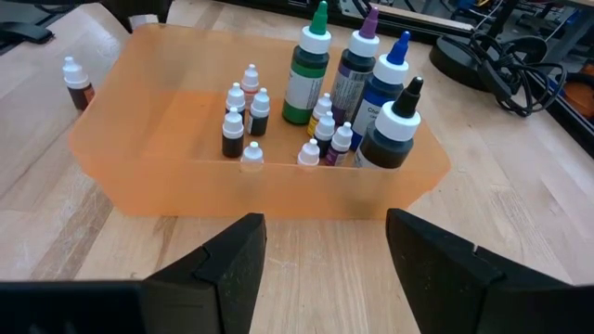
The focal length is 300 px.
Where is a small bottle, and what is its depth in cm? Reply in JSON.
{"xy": [81, 91], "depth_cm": 26.8}
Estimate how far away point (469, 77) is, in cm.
46.2
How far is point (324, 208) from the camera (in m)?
0.231
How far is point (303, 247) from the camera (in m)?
0.225
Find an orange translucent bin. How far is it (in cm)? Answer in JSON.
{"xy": [145, 135], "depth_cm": 27.1}
